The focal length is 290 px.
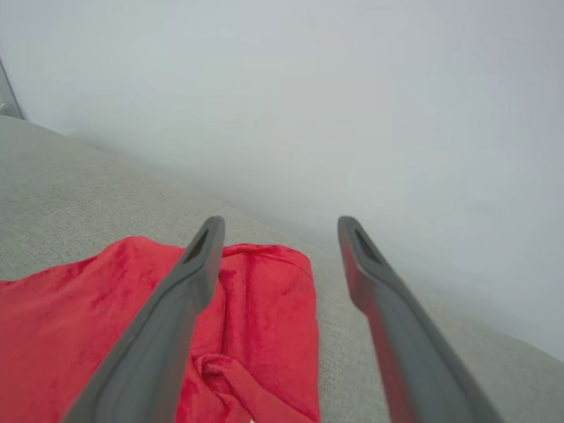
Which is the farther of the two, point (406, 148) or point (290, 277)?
point (406, 148)

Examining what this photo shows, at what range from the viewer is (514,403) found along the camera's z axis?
277 millimetres

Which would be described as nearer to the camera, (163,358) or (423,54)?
(163,358)

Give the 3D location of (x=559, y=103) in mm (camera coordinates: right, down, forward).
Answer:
(330, -128, 327)

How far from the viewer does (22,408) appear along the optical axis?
0.620ft

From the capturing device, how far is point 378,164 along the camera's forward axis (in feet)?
1.482

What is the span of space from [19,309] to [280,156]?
0.401 m

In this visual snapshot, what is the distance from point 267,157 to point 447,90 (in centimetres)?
29.2

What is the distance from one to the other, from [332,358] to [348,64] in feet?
1.201

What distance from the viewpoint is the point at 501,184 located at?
1.305ft

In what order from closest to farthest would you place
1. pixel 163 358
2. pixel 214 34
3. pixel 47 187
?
pixel 163 358
pixel 47 187
pixel 214 34

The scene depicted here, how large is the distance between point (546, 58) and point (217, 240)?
42.8cm

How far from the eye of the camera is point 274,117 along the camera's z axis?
1.557 ft

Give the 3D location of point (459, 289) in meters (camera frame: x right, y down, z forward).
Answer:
(0.321, 0.142, 0.515)

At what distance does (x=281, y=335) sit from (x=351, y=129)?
0.314 metres

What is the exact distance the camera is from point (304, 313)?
0.977 feet

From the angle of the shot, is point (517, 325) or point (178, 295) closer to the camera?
point (178, 295)

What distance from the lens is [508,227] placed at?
426 millimetres

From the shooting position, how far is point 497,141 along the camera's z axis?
373 mm

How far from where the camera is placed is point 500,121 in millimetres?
360

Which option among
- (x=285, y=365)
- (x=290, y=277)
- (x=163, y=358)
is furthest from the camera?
(x=290, y=277)

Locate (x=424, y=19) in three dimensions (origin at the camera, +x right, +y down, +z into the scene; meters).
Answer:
(0.171, -0.231, 0.334)

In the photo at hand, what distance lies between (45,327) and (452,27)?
20.52 inches
